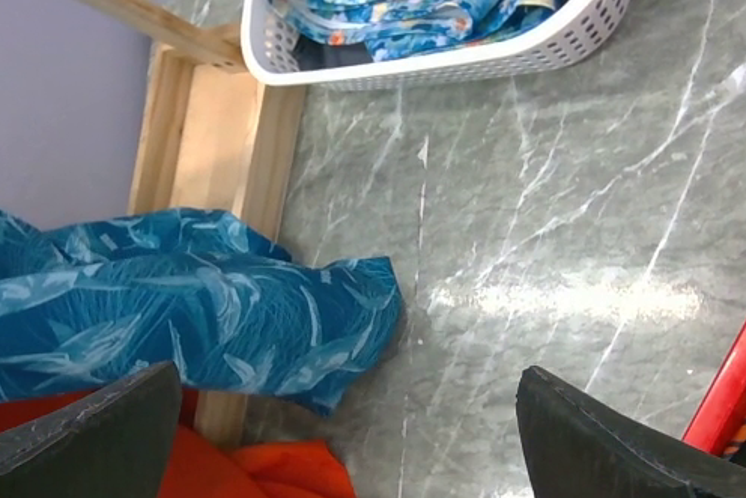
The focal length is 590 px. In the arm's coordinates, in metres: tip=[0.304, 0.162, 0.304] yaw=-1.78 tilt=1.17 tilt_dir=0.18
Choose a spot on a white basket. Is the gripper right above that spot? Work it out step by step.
White basket: pixel (572, 35)
Going straight down, the gripper lands at: (675, 386)
Error right in the picture ≈ -0.029 m
Error up in the picture ≈ 0.221 m
Picture right, in the arm's axes = (cos(yaw), sin(yaw)) = (cos(-1.78), sin(-1.78)) = (-0.208, -0.978)
Picture up, in the arm's axes = (-sin(yaw), cos(yaw)) = (0.978, -0.208)
Move = error right · picture right + error up · picture up = -0.029 · (-0.208, -0.978) + 0.221 · (0.978, -0.208) = (0.222, -0.018) m
Target = tip + move = (0.304, 0.162) + (0.222, -0.018) = (0.526, 0.144) m
Length of the move = √(0.222² + (-0.018)²) = 0.223 m
Lined up (within 0.02 m)? 0.223 ≥ 0.02, so no
